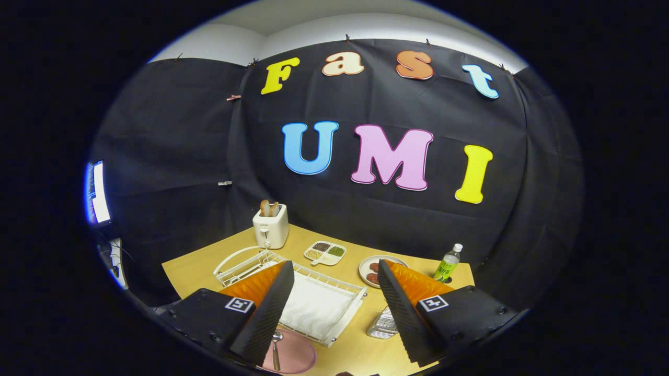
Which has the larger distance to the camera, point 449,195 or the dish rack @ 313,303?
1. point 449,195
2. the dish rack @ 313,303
1. point 449,195

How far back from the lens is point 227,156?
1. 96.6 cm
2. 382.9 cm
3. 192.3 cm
1. 96.6 cm

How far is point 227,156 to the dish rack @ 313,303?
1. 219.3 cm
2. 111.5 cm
2. 111.5 cm

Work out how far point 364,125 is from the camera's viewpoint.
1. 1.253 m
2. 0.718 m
2. 0.718 m

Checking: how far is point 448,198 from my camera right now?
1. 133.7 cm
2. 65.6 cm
2. 65.6 cm

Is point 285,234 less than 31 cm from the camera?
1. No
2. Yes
1. No

